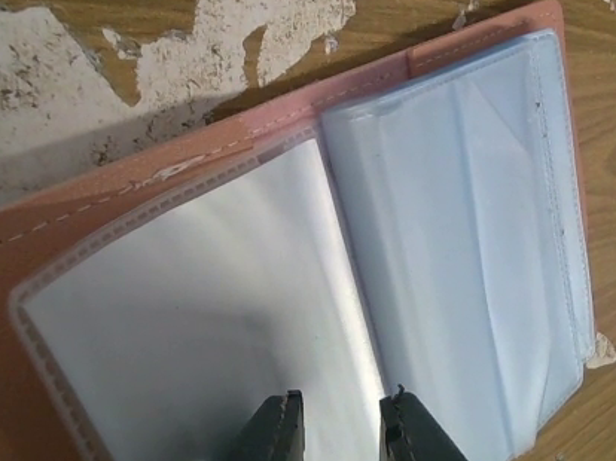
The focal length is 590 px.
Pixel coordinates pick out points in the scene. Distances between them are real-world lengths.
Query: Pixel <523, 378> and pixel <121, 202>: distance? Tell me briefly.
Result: 10.4 cm or so.
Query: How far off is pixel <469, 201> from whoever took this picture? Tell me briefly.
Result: Roughly 11.9 cm from the viewpoint.
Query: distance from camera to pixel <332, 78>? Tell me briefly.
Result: Looks like 10.7 cm.
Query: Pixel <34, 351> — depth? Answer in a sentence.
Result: I'd estimate 7.7 cm.
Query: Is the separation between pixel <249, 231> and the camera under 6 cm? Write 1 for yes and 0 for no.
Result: 0
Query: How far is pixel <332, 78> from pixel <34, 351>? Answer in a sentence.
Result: I'd say 6.6 cm.
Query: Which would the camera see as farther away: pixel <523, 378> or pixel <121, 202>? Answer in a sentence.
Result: That's pixel <523, 378>.
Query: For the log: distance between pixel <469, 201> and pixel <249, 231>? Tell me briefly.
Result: 4.9 cm
